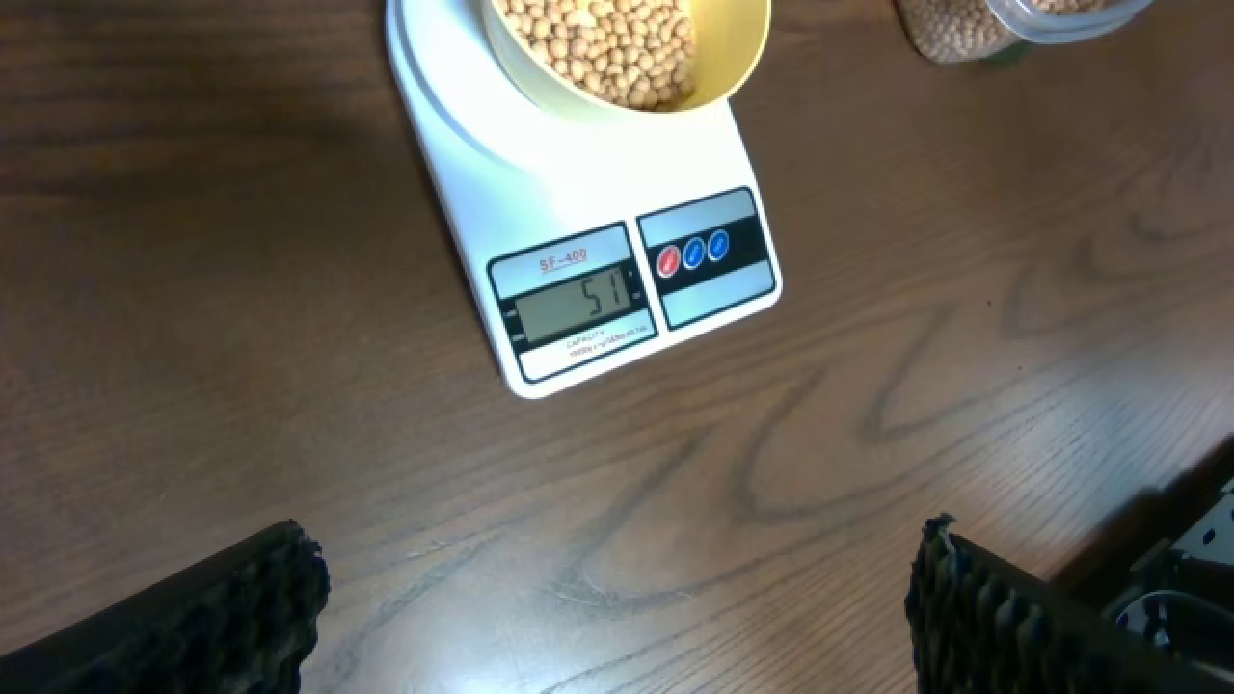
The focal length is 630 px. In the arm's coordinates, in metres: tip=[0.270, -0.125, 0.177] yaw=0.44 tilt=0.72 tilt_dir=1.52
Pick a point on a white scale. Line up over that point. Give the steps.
White scale: pixel (606, 214)
Spot straight below the gripper: (451, 490)
Offset right in the image ~ 0.058 m
Offset up in the image ~ 0.122 m
Image right, in the arm's axes = (cos(yaw), sin(yaw)) = (cos(0.44), sin(0.44)) = (0.905, 0.426)
Image up, in the arm's axes = (-sin(yaw), cos(yaw)) = (-0.426, 0.905)
Move = offset right * image right + offset up * image up = 0.058 * (0.905, 0.426) + 0.122 * (-0.426, 0.905) = (0.001, 0.135) m
Target = tip + move = (0.270, -0.125) + (0.001, 0.135) = (0.271, 0.010) m
Length of the move = sqrt(0.001**2 + 0.135**2) = 0.135 m
Lined up before the move (within 0.02 m)? 0.135 >= 0.02, so no
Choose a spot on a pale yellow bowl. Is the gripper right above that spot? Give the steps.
Pale yellow bowl: pixel (729, 66)
Spot straight below the gripper: (451, 490)
Offset right in the image ~ 0.092 m
Offset up in the image ~ 0.176 m
Image right, in the arm's axes = (cos(yaw), sin(yaw)) = (cos(0.44), sin(0.44)) = (0.905, 0.426)
Image up, in the arm's axes = (-sin(yaw), cos(yaw)) = (-0.426, 0.905)
Move = offset right * image right + offset up * image up = 0.092 * (0.905, 0.426) + 0.176 * (-0.426, 0.905) = (0.008, 0.198) m
Target = tip + move = (0.270, -0.125) + (0.008, 0.198) = (0.278, 0.073) m
Length of the move = sqrt(0.008**2 + 0.198**2) = 0.198 m
Lined up (within 0.02 m)? 0.198 >= 0.02, so no
